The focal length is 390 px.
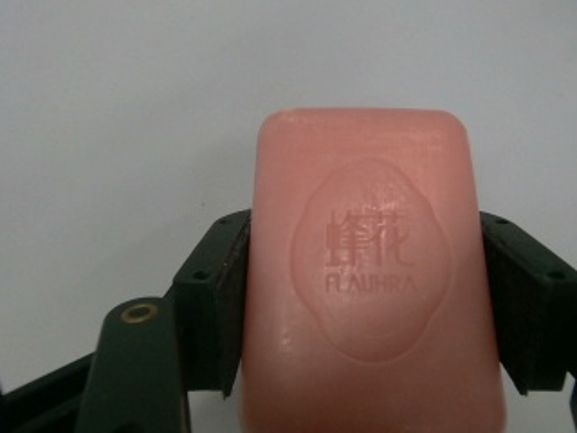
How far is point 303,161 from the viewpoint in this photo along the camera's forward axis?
0.250 ft

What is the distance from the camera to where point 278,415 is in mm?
67

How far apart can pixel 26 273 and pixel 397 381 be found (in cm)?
11.7

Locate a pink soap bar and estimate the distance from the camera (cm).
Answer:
(368, 271), 6.9 cm

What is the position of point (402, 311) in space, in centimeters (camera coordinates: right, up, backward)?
(2.0, -1.7, -6.7)

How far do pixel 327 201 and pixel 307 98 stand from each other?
8.4 cm

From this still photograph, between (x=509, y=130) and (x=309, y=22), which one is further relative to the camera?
(x=309, y=22)

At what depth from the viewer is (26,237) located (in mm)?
130

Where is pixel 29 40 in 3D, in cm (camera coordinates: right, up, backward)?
(-10.0, 6.8, -15.9)

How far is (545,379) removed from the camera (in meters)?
0.07

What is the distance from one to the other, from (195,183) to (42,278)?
5.4cm

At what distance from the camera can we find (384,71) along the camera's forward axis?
0.493ft

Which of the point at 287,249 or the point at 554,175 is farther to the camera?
the point at 554,175

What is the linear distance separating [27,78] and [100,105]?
0.101ft

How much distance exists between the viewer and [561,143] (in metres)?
0.14

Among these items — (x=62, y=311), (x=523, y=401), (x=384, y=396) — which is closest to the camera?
(x=384, y=396)

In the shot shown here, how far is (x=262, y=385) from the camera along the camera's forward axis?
0.07 m

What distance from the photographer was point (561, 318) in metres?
0.06
